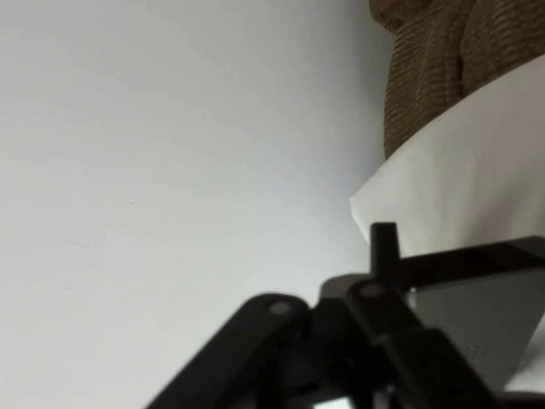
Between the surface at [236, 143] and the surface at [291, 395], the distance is 11.4 inches.
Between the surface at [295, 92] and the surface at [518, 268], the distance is 10.9 inches.
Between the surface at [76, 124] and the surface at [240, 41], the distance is 4.5 inches.
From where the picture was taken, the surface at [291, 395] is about 4.7 inches away.
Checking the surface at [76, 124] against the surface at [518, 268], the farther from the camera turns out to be the surface at [76, 124].
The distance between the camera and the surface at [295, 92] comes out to 16.0 inches.
